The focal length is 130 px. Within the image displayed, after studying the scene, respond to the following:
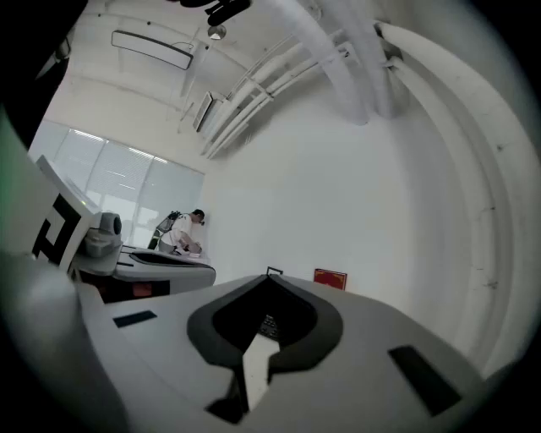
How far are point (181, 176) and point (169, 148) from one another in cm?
67.1

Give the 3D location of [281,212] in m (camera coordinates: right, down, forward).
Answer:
(0.089, -0.012, 1.043)

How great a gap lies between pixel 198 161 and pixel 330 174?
279.4cm

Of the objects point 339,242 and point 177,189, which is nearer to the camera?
point 339,242

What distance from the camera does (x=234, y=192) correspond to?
181.2 centimetres

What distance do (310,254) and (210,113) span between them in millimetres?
2611

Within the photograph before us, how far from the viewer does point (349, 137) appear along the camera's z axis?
71.3 cm

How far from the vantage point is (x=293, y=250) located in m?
0.874

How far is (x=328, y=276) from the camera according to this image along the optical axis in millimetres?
606

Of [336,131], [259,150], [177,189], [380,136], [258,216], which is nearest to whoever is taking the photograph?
[380,136]

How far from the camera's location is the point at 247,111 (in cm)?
139.7

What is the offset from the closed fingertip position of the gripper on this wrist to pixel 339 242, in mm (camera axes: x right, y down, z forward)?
(390, 105, 552)

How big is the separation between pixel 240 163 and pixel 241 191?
55.6 cm

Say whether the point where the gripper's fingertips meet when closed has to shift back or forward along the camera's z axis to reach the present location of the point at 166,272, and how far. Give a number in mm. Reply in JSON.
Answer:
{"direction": "back", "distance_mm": 34}

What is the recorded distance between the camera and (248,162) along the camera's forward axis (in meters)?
1.689

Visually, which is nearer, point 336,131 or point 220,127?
point 336,131

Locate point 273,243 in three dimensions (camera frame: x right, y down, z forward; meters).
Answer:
(0.019, 0.239, 1.033)

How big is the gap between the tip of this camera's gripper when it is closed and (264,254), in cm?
102.6

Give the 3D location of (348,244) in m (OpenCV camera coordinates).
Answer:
(0.417, 0.165, 0.616)

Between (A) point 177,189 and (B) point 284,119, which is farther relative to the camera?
(A) point 177,189

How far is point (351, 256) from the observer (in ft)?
1.941

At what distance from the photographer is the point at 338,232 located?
0.676 metres

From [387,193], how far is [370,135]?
1.309 feet

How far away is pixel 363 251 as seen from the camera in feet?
1.805

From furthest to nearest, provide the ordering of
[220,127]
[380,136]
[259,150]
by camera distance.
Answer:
1. [220,127]
2. [259,150]
3. [380,136]

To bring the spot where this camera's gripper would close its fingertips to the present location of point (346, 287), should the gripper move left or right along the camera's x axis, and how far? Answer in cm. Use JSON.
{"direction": "right", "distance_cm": 40.4}

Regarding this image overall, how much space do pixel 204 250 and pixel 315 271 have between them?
2.226m
